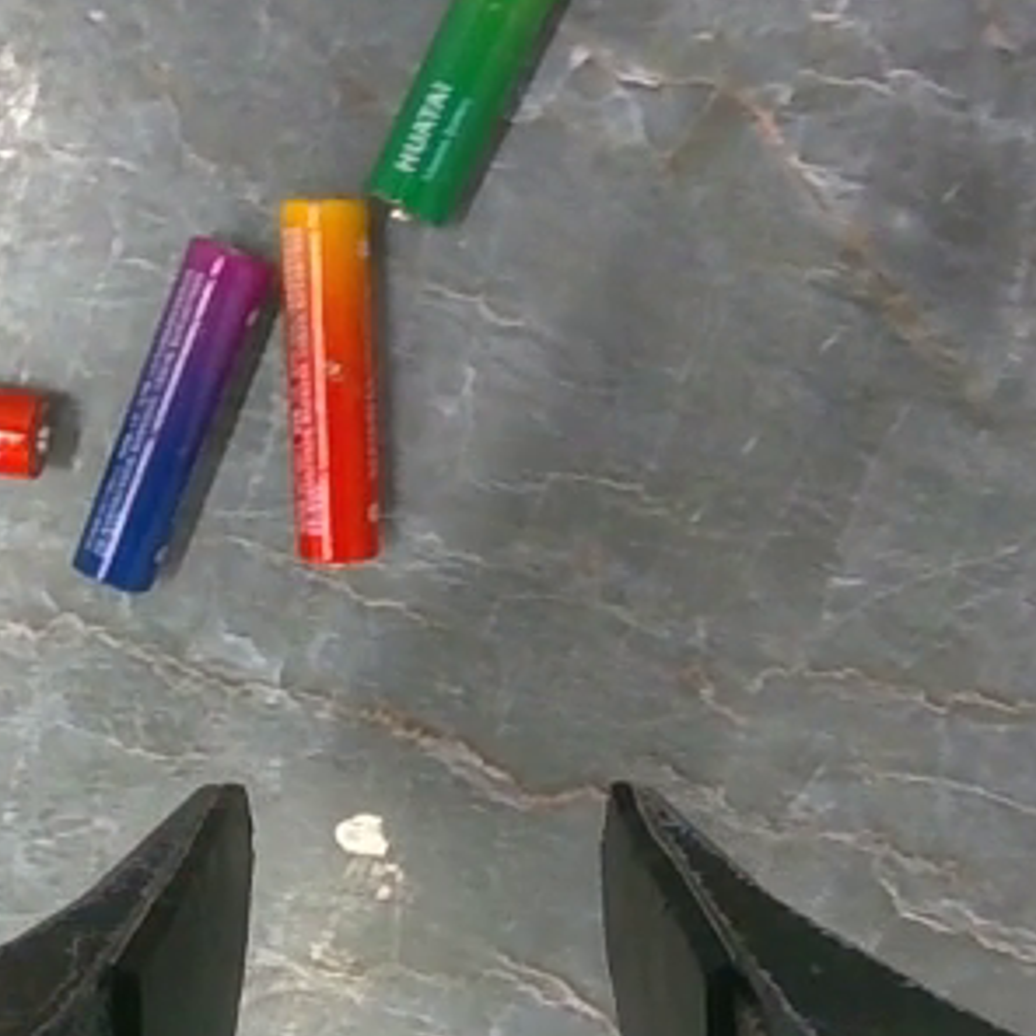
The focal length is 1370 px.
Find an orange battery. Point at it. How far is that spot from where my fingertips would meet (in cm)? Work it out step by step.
Where the fingertips would meet: at (421, 817), depth ≈ 14.9 cm
Orange battery: at (327, 229), depth ≈ 15.6 cm
Forward = object depth - fingertip depth = 15.6 - 14.9 = 0.7 cm
Right of the fingertips ≈ -1.1 cm
Down from the fingertips ≈ -6.6 cm
Distance = √(forward² + right² + down²) = √(0.7² + (-1.1)² + (-6.6)²) = 6.7 cm
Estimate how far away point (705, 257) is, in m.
0.166
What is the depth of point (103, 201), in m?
0.163
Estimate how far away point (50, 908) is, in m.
0.188
